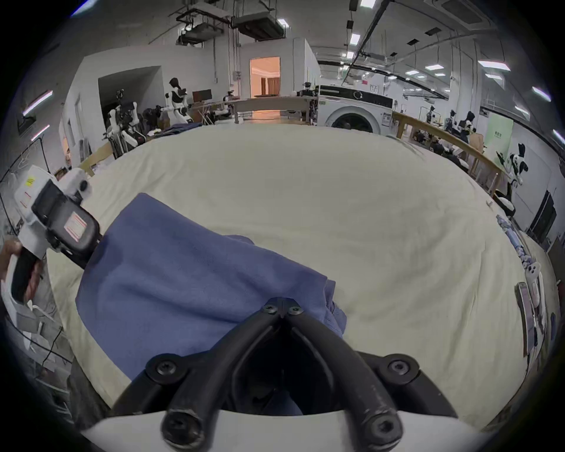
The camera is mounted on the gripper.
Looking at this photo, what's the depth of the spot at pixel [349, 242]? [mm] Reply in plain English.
Close to 179 millimetres.
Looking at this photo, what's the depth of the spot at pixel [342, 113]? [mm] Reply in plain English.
Close to 1045 millimetres.
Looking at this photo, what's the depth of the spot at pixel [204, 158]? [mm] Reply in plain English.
Close to 384 millimetres.
